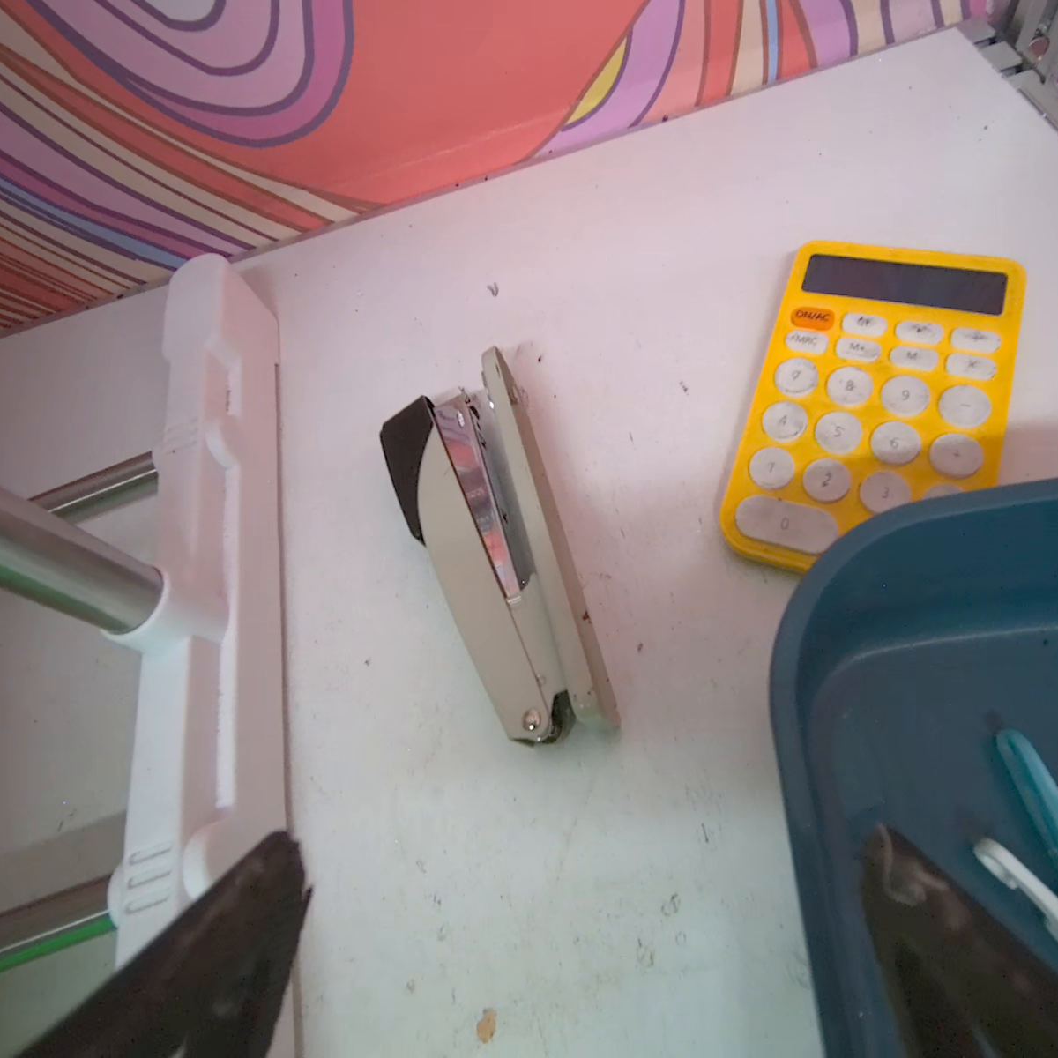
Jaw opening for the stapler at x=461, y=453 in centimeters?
4.9

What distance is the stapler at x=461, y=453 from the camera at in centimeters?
23.8

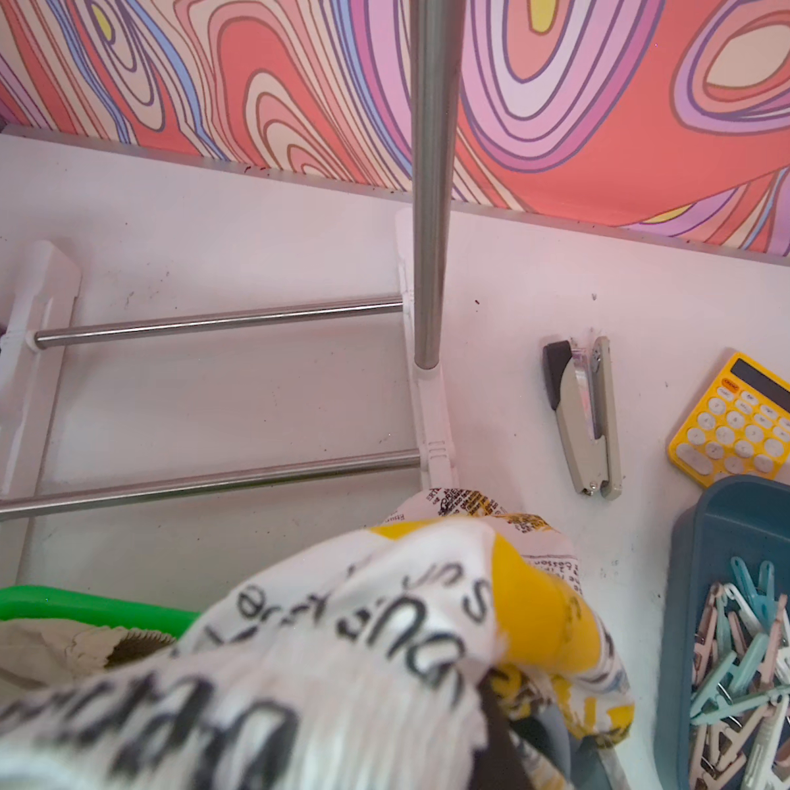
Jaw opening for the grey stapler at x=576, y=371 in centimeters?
5.3

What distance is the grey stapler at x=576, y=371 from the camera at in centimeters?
44.6

